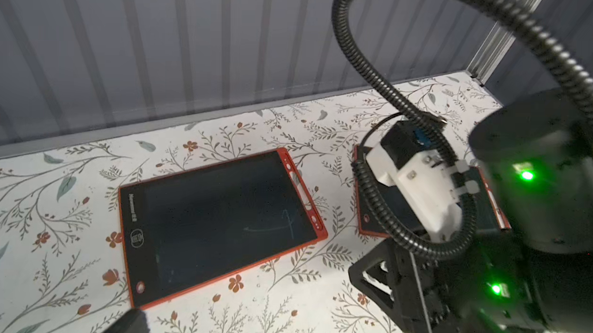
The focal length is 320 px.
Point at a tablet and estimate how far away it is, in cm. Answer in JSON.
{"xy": [212, 219], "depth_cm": 38.4}
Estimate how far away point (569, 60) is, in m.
0.115
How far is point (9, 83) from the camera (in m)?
0.379
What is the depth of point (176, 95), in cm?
48.5
